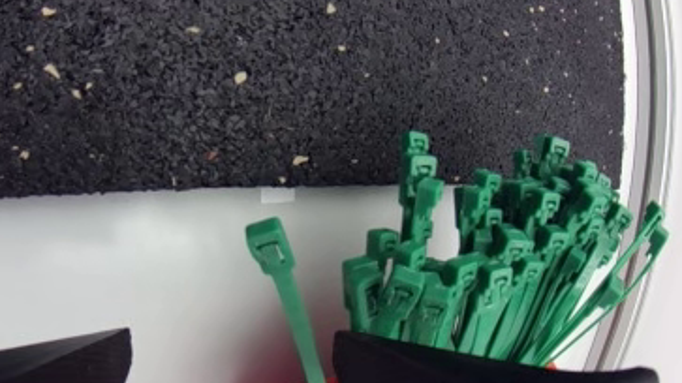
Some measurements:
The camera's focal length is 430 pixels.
Prompt: Measure point (525, 128) to point (243, 76), straight line. Use centimetres. Round it.
Response: 17 cm

Prompt: At what distance from the camera does point (444, 40) appear, in centimetres? Round it.
Response: 19 cm

Prompt: What's the camera's distance to point (525, 128), in centimetres? Round it.
Response: 23 cm

Prompt: depth from camera for point (412, 14)
Use centimetres. Round it.
Response: 18 cm

Prompt: Need to know the nearer one: point (279, 329) or point (14, 312).
Response: Point (14, 312)

